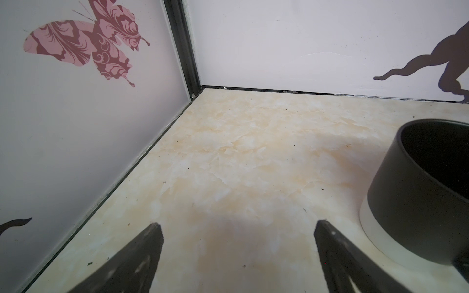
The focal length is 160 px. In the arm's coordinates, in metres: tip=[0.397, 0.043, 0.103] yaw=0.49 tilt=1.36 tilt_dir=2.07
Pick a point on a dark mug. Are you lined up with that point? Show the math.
Dark mug: at (414, 211)
Spot straight below the gripper: (243, 281)
Gap right in the image: about 0.130 m
Gap up in the image: about 0.020 m
Image right, in the arm's axes = (cos(yaw), sin(yaw)) = (cos(0.49), sin(0.49)) = (0.882, 0.471)
Image up, in the arm's axes = (-sin(yaw), cos(yaw)) = (-0.471, 0.882)
Move = gap right * image right + gap up * image up = 0.130 * (0.882, 0.471) + 0.020 * (-0.471, 0.882) = (0.105, 0.079) m
New position = tip + move = (0.397, 0.043) + (0.105, 0.079) = (0.502, 0.122) m
Length of the move = sqrt(0.105^2 + 0.079^2) = 0.131 m
Lined up (within 0.02 m)? 0.131 >= 0.02, so no
